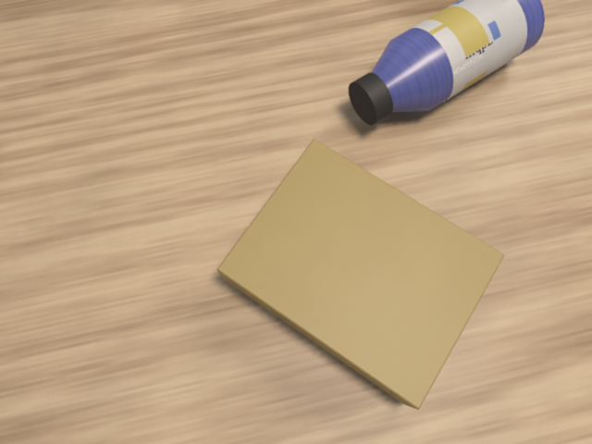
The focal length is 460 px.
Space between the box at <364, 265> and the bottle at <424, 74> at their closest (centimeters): 3.4 cm
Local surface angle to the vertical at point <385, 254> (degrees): 90°
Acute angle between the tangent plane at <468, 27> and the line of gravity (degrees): 84°
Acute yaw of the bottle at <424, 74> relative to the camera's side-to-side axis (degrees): 33°
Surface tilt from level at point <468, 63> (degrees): 50°
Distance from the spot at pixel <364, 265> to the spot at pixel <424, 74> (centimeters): 12.1 cm
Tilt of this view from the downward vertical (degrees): 17°
